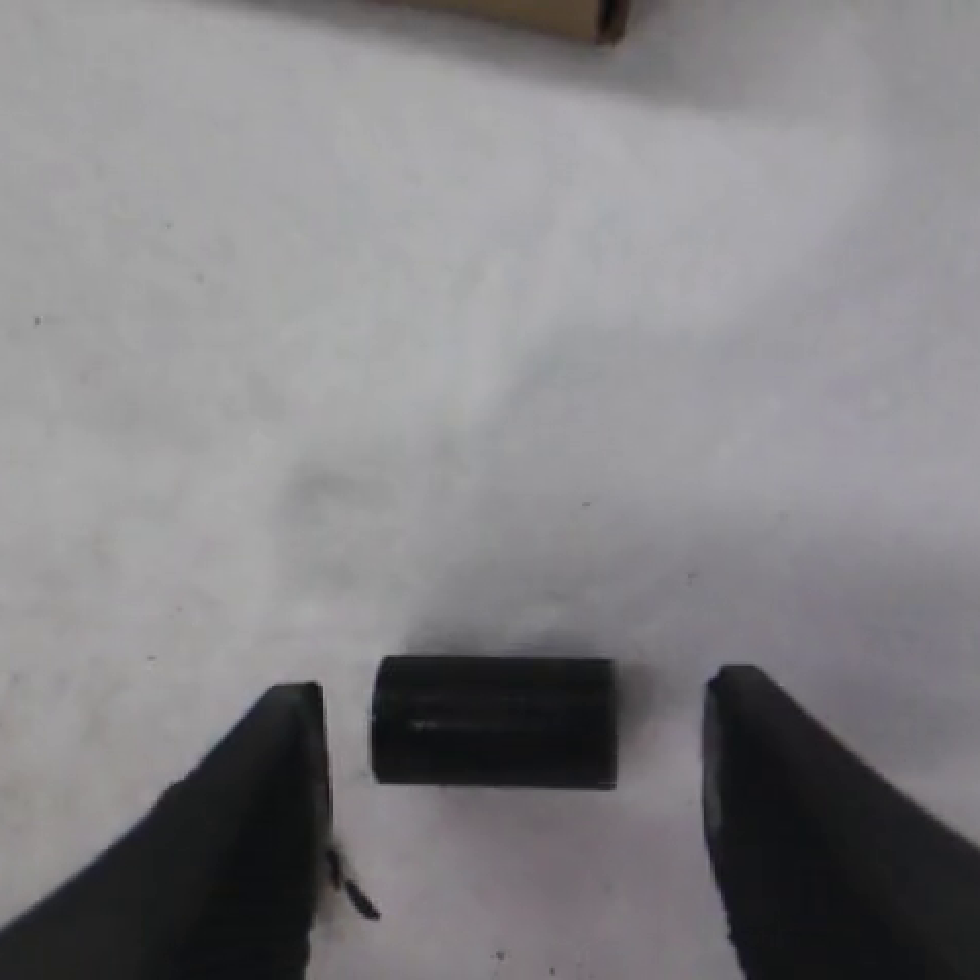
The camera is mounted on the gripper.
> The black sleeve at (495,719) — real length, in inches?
1.3 inches
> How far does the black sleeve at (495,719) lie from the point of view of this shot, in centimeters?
13.7 centimeters
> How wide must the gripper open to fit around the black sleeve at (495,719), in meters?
0.017 meters
